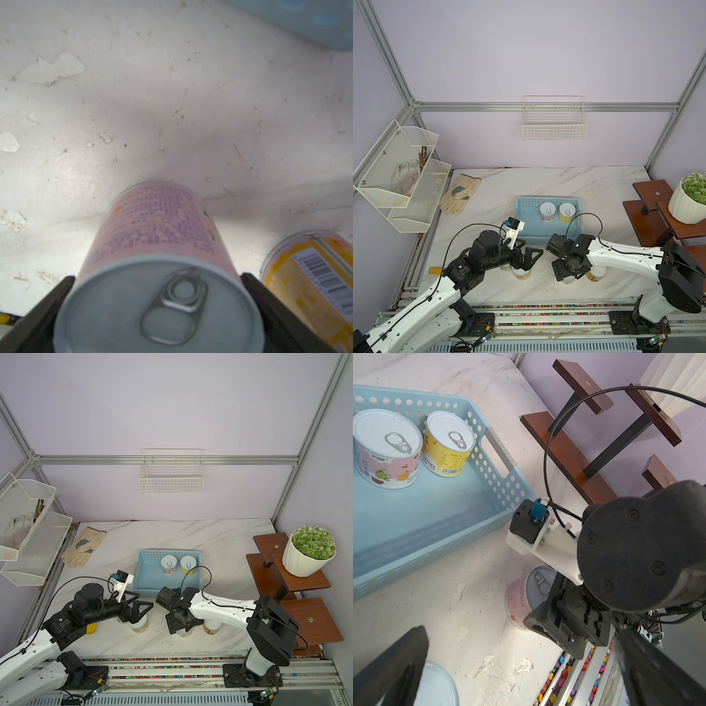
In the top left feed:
[request] Would you say the pink can at (160, 231) is less than 4.8 centimetres from the gripper's fingertips?
[reply] Yes
[request] To get my fingers lined up with the yellow can at (329, 281), which way and how far do I move sideways, in cm? Roughly is fine.
[reply] Right: 9 centimetres
